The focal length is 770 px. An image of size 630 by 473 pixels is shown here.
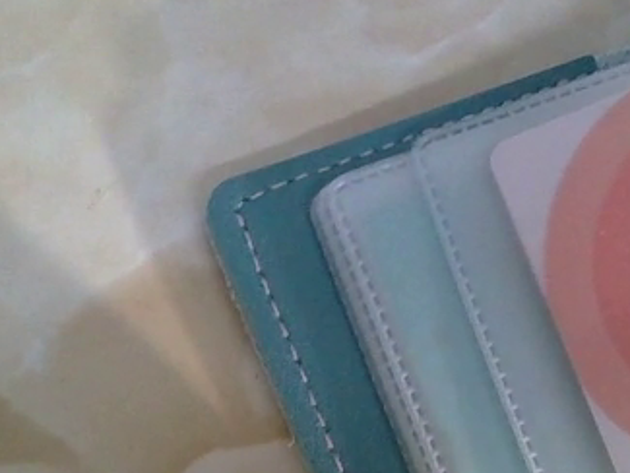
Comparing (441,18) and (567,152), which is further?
(441,18)

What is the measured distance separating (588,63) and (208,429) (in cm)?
7.3

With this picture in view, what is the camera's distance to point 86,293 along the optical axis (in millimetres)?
94

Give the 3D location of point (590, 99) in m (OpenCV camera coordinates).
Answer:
(0.035, -0.017, 0.096)

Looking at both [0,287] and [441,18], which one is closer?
[0,287]

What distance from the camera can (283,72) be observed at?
0.349 ft

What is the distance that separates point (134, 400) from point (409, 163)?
1.73 inches

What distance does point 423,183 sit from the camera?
94 mm

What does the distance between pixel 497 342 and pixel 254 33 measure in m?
0.05

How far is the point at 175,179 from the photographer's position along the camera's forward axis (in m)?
0.10

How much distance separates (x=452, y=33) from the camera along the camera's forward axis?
0.11m

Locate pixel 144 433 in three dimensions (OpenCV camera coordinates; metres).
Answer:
(-0.020, 0.024, 0.091)

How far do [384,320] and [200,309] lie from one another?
2.3cm

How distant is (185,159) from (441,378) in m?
0.04

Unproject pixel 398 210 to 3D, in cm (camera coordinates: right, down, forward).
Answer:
(1.0, -0.3, 9.3)

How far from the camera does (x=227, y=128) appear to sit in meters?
0.10

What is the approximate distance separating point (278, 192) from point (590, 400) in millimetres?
46

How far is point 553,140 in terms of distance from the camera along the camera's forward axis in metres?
0.09

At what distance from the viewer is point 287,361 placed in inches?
3.67

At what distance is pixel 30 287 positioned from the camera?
0.09 metres
